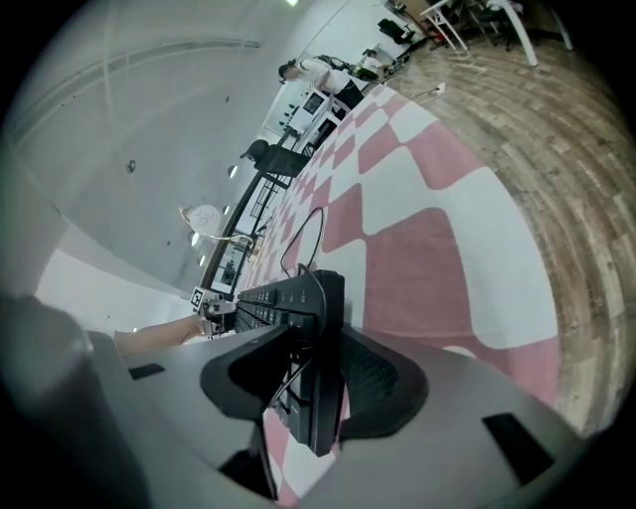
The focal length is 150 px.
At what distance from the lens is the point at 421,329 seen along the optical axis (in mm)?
76
